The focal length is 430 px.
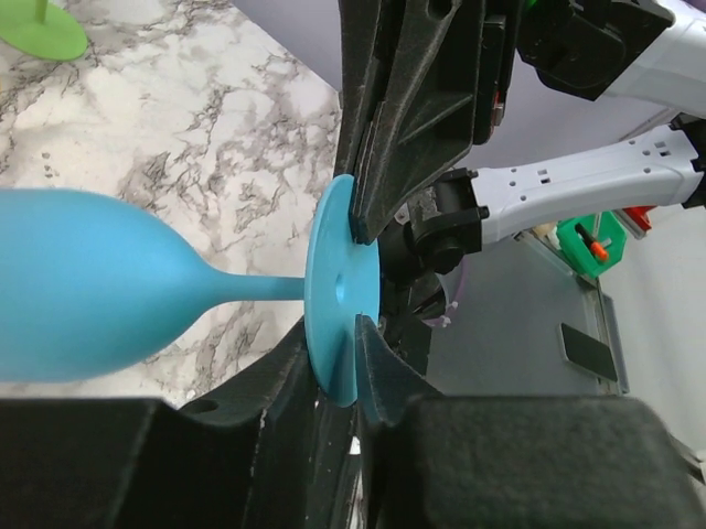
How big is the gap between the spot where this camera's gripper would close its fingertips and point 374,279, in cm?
3.6

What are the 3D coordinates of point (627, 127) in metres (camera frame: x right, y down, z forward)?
(0.402, -0.212, 0.635)

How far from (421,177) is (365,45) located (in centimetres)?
5.4

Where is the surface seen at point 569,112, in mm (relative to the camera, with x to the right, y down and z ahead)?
(320, -236, 643)

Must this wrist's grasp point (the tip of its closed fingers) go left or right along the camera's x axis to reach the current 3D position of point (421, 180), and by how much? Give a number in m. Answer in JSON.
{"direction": "right", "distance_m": 0.033}

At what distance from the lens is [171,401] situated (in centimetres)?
32.2

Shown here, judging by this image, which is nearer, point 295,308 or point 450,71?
point 450,71

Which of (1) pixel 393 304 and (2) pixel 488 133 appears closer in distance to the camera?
(2) pixel 488 133

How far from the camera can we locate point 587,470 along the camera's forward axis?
1.18 inches

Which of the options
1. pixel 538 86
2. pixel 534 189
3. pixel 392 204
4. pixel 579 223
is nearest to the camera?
pixel 392 204

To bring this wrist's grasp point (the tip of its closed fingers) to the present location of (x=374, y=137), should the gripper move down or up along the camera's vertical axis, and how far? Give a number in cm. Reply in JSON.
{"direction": "up", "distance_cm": 6.4}

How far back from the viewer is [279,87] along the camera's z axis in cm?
56.8

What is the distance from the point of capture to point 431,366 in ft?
1.67

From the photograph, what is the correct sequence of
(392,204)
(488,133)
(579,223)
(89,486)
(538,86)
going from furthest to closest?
(579,223)
(538,86)
(488,133)
(392,204)
(89,486)

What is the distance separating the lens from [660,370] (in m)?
1.10

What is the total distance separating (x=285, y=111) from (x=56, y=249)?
472mm

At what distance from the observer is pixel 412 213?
44.8 centimetres

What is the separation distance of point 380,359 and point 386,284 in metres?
0.40

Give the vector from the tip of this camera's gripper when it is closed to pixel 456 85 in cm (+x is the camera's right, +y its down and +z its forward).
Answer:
(4.6, -9.2, 2.2)

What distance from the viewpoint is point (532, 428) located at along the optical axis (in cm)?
3.2

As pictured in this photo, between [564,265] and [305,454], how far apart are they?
0.88 metres

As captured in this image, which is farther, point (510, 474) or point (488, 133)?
point (488, 133)

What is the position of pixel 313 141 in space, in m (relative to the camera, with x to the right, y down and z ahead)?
(-0.056, -0.167, 0.561)

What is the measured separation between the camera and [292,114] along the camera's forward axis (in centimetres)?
56.1

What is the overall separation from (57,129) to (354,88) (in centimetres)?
33.3

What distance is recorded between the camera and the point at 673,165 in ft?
1.23

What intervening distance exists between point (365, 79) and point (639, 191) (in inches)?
13.86
